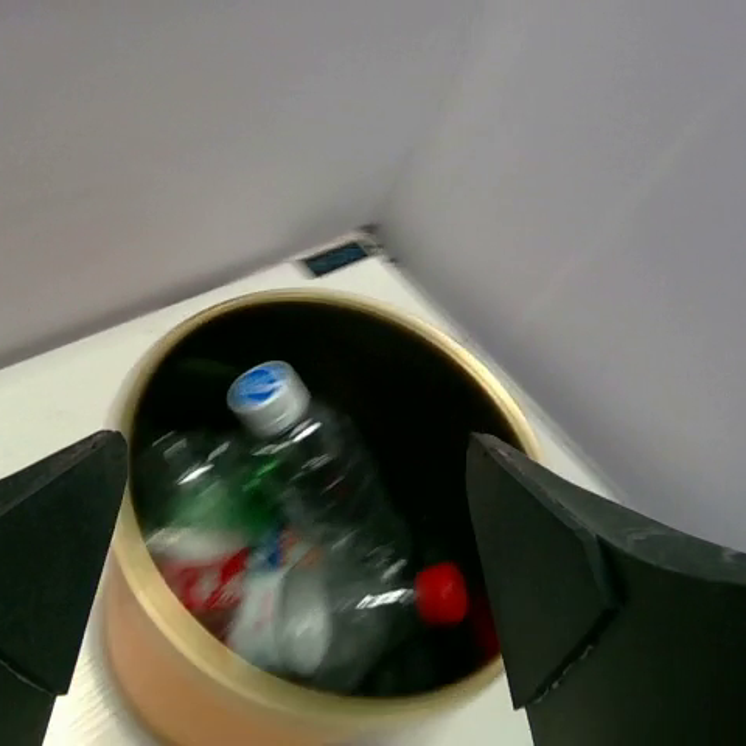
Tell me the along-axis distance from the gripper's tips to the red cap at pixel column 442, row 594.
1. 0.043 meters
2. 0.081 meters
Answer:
1
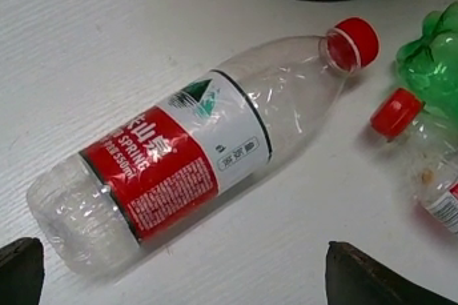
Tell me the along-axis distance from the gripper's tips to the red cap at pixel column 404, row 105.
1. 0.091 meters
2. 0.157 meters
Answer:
2
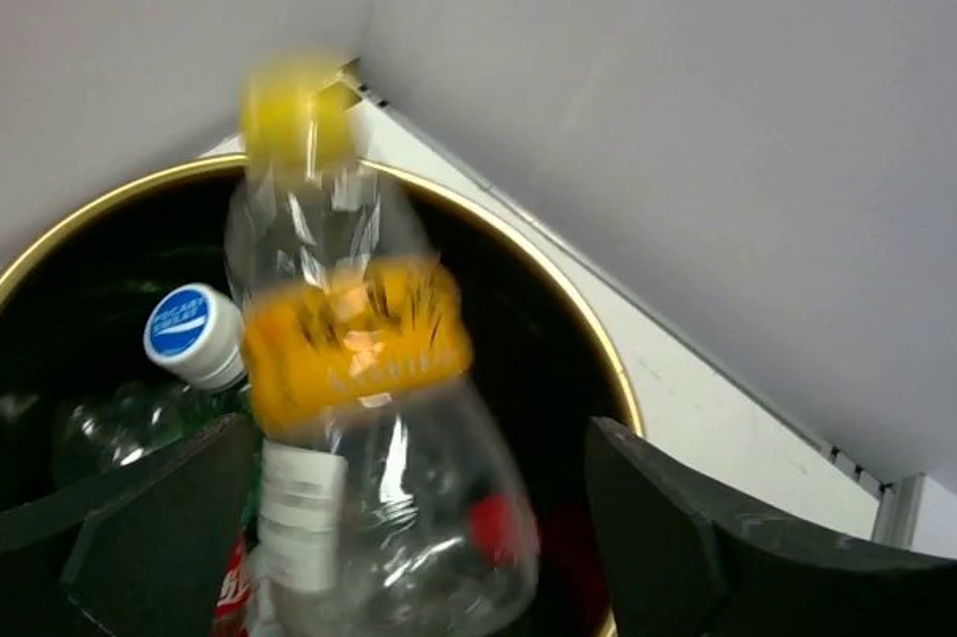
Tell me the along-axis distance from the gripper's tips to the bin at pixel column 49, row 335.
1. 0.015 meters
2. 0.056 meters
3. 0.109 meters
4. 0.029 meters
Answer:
2
